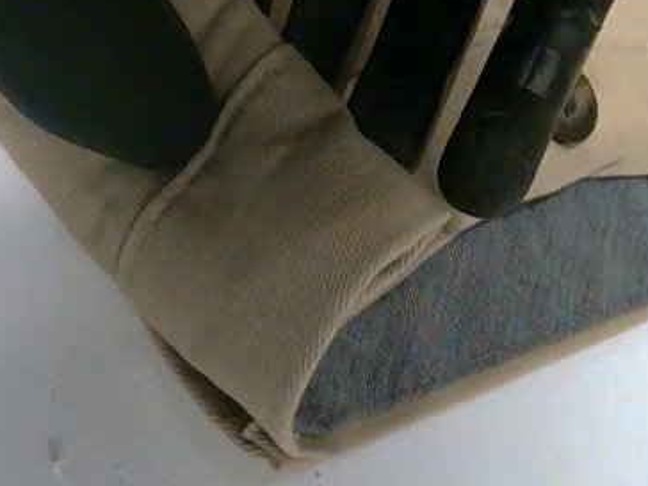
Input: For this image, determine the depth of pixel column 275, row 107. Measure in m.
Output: 0.111 m
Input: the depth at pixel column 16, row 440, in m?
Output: 0.109 m
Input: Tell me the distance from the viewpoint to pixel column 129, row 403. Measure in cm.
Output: 11.8 cm
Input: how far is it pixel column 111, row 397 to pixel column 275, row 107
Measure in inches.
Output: 2.2 in
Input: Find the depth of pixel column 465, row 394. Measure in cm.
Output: 14.3 cm
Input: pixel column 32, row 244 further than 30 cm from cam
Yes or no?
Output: No
